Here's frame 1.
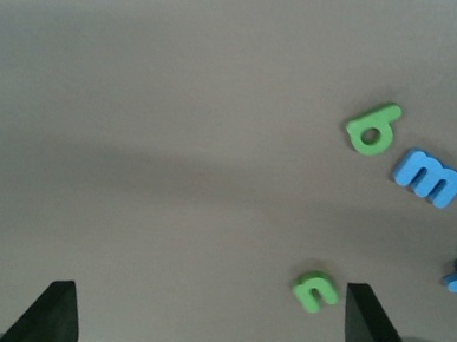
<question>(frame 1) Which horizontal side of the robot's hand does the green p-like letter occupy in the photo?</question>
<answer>right</answer>
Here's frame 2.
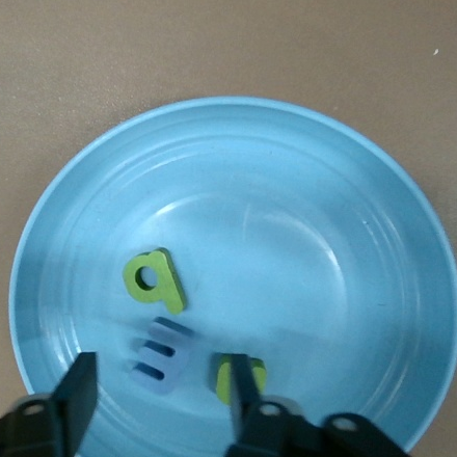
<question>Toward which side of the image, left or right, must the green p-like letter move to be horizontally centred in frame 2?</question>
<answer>right</answer>
